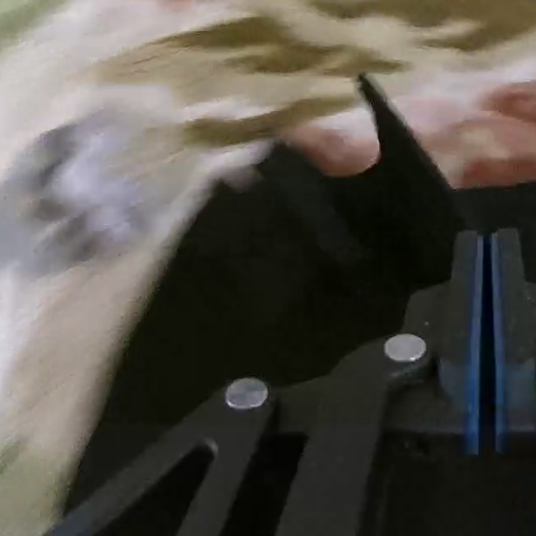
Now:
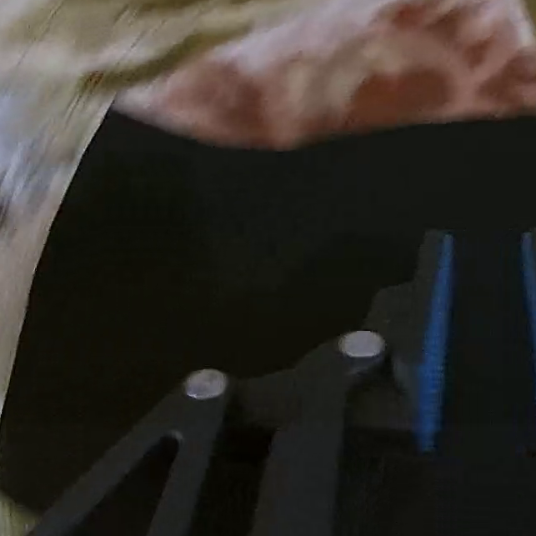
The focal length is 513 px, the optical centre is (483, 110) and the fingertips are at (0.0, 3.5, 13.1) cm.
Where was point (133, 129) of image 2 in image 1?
[241, 184]
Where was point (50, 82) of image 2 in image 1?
[151, 125]
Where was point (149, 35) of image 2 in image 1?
[258, 94]
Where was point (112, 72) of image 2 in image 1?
[219, 125]
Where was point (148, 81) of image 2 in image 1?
[257, 140]
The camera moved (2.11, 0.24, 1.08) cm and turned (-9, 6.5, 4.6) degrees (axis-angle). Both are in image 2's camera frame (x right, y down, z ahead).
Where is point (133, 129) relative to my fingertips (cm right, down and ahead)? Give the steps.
Same point in image 1: (241, 184)
Lens distortion: too large to triangulate
Depth ~ 17.1 cm
Right of the camera ~ -14.0 cm
Down from the camera ~ 0.8 cm
From the fingertips = (right, down, depth) - fingertips = (-14.0, 0.8, 17.1) - (0.0, 3.5, 13.1) = (-14.0, -2.7, 4.0) cm
Between the fingers? no
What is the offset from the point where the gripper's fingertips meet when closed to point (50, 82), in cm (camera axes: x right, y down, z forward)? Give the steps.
Same point in image 1: (151, 125)
Lens distortion: too large to triangulate
Depth ~ 16.1 cm
Right of the camera ~ -18.5 cm
Down from the camera ~ -1.2 cm
From the fingertips = (right, down, depth) - fingertips = (-18.5, -1.2, 16.1) - (0.0, 3.5, 13.1) = (-18.5, -4.7, 3.0) cm
Between the fingers? no
